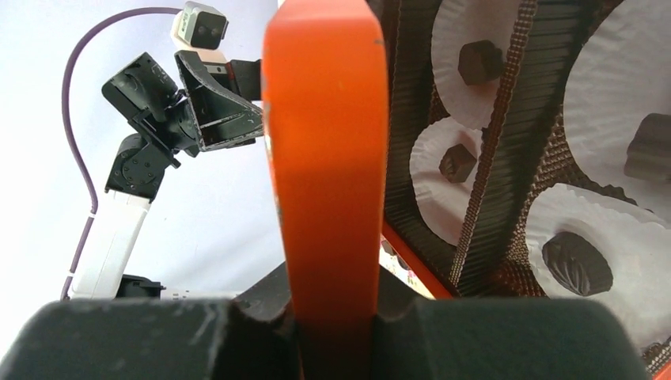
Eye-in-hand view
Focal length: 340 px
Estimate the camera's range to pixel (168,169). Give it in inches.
30.2
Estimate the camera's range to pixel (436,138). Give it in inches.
10.6
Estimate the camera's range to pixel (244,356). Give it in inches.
1.4
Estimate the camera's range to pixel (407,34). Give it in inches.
9.6
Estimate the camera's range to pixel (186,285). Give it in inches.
36.4
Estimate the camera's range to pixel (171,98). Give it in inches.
16.3
